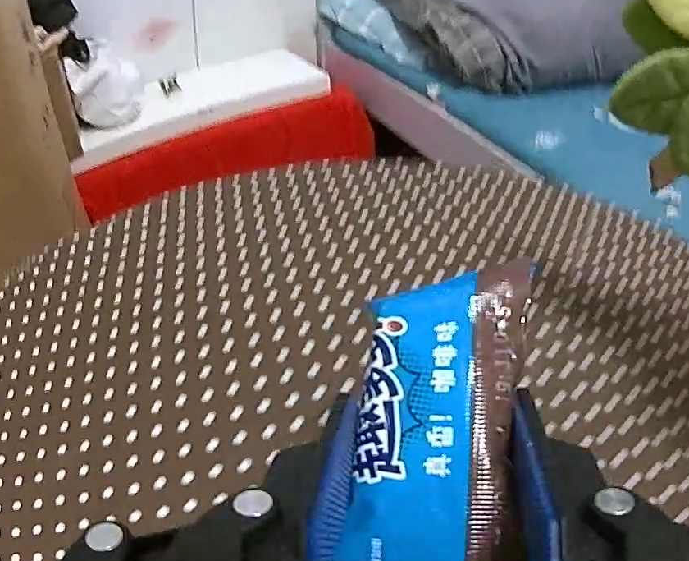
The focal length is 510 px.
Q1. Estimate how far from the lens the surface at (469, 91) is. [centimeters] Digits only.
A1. 105.6

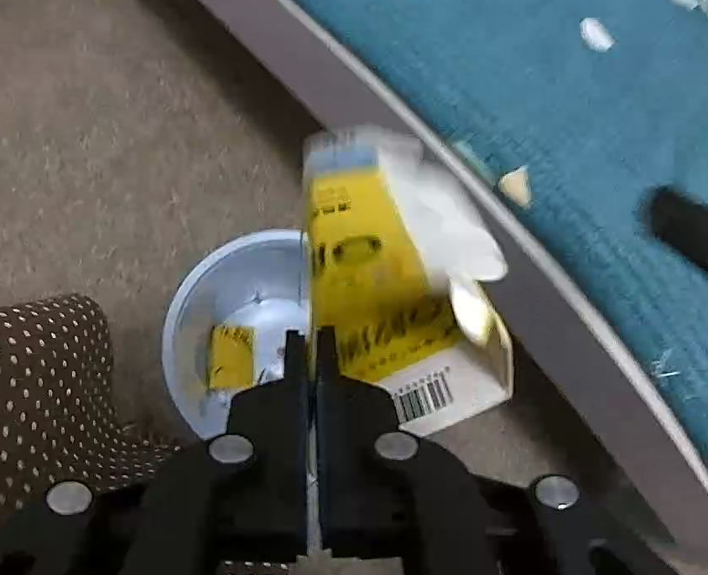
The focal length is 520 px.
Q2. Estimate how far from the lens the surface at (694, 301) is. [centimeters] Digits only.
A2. 41.6

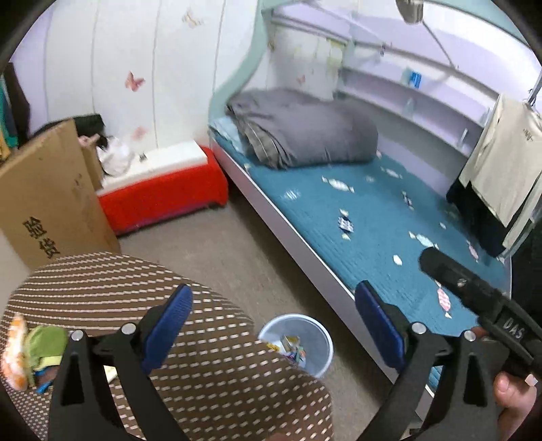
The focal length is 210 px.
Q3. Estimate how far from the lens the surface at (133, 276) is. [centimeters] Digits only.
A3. 22.2

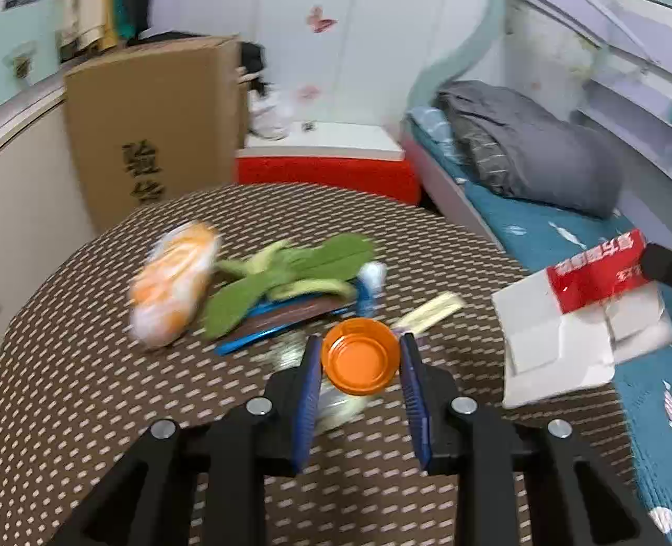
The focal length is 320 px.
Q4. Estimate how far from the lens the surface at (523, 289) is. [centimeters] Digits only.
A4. 16.9

